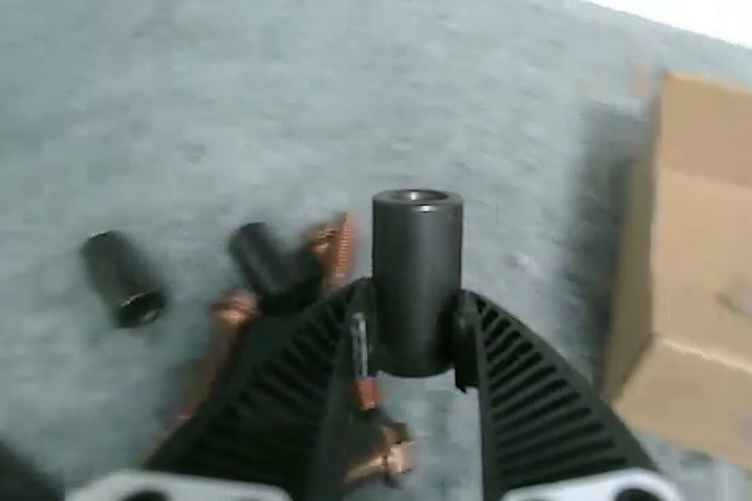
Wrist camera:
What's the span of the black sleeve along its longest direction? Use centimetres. About 3.9cm, I think.
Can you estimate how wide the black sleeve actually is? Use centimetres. 1.8cm wide.
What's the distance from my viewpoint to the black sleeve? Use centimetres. It's about 12.2cm away.
